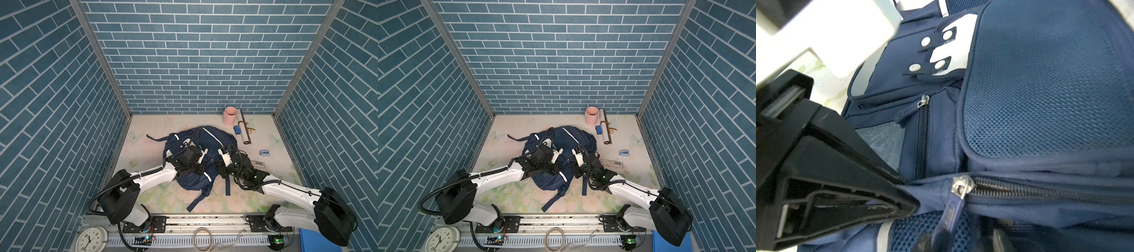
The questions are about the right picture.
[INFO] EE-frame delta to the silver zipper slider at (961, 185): right by 0.3 cm, up by 1.4 cm, forward by 2.0 cm
